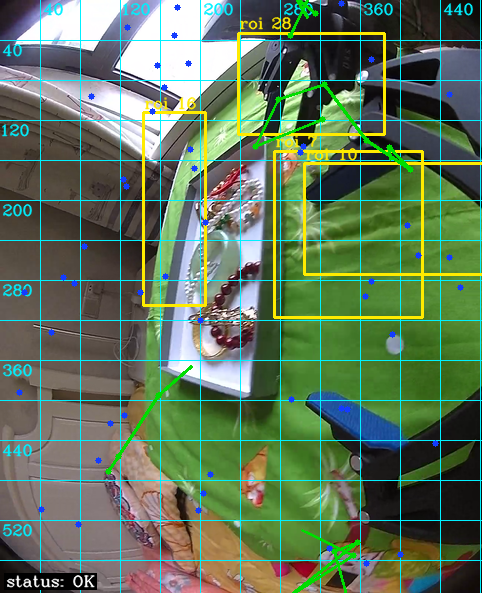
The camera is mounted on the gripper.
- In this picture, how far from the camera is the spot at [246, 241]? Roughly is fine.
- 24 centimetres
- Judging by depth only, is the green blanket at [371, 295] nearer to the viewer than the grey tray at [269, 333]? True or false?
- true
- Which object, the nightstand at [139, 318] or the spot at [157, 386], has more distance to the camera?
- the nightstand at [139, 318]
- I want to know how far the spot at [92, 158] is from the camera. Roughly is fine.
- 56 centimetres
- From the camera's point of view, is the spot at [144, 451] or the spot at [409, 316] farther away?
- the spot at [144, 451]
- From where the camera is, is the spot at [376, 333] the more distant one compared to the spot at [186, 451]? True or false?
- false
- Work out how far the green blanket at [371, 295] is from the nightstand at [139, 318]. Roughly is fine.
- 91 centimetres
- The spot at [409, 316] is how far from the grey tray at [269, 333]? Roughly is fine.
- 10 centimetres
